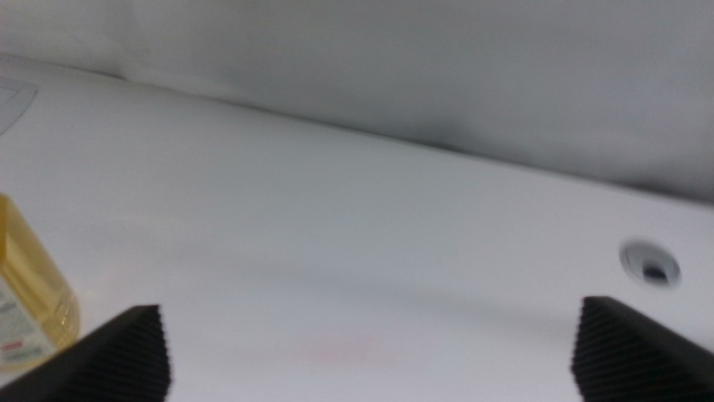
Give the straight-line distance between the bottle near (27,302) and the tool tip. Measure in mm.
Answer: ~278 millimetres
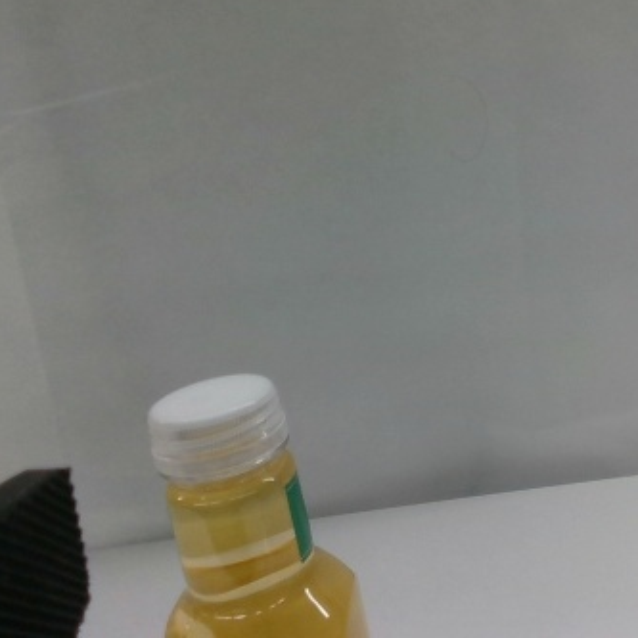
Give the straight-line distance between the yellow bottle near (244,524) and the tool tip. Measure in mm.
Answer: ~138 millimetres
